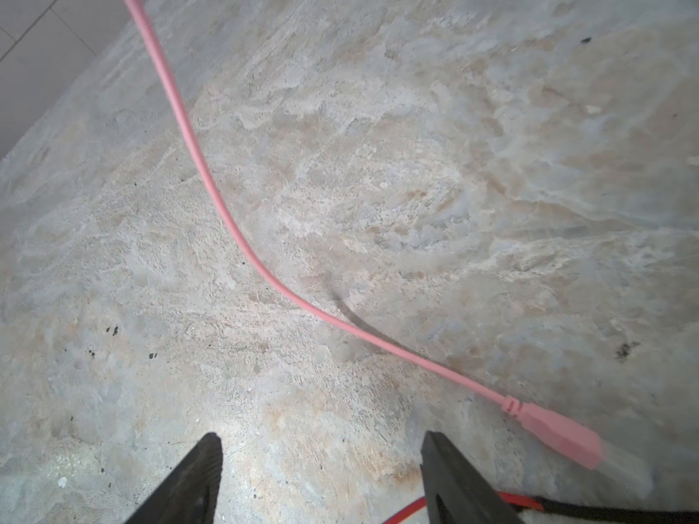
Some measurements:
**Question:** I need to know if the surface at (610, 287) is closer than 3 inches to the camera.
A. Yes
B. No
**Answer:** B

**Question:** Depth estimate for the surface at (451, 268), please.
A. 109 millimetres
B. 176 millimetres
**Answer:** B

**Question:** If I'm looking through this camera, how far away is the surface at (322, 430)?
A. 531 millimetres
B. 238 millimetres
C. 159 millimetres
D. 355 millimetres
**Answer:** C

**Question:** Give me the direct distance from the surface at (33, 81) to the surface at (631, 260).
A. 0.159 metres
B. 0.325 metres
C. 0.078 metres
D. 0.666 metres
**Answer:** D

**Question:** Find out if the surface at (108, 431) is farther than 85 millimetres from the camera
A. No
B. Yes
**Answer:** B

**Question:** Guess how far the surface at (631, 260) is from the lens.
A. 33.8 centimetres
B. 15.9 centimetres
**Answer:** B

